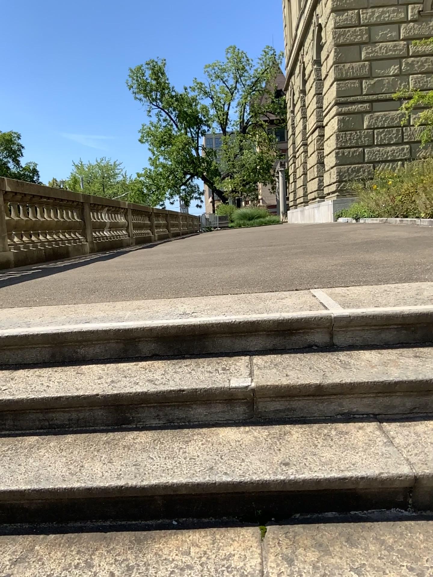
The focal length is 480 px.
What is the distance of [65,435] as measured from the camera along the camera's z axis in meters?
1.62

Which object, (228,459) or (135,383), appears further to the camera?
(135,383)

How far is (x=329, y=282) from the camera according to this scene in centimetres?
251

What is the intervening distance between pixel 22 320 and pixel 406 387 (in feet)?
4.97

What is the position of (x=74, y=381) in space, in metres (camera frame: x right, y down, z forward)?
(-0.50, 0.35, 1.69)

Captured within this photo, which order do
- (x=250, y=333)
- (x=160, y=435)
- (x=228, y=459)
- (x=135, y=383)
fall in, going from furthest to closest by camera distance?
1. (x=250, y=333)
2. (x=135, y=383)
3. (x=160, y=435)
4. (x=228, y=459)

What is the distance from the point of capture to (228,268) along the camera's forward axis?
3.20m

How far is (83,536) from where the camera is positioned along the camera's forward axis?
134 cm

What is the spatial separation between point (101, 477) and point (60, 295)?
1573 millimetres

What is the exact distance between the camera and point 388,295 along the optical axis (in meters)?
2.16

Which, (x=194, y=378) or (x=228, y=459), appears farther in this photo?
(x=194, y=378)

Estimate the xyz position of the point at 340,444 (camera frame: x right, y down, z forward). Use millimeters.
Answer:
(370, 480, 1423)

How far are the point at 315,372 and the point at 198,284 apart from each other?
1187mm

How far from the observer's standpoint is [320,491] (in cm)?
129

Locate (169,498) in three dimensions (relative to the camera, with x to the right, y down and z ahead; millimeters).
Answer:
(-131, 610, 1356)

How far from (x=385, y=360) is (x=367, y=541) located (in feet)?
2.09

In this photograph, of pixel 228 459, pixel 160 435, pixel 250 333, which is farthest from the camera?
pixel 250 333

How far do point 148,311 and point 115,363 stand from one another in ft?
0.96

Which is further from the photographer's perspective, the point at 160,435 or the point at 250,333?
the point at 250,333

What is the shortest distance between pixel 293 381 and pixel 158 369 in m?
0.49

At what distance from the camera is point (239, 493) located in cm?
133

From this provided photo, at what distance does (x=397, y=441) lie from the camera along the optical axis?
1.43 meters

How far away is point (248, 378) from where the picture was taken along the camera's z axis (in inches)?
63.6
